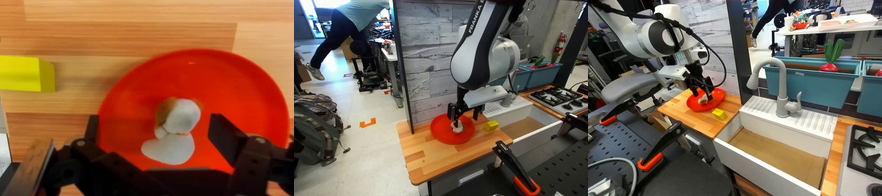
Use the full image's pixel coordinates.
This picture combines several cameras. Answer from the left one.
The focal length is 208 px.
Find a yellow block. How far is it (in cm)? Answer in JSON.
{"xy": [19, 73], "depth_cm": 18.1}
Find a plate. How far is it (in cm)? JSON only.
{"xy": [236, 87], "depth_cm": 20.5}
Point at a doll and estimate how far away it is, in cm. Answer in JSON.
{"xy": [174, 138], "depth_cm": 19.6}
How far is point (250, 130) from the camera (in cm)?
21.8
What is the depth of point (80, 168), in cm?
11.0
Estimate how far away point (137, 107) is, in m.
0.217
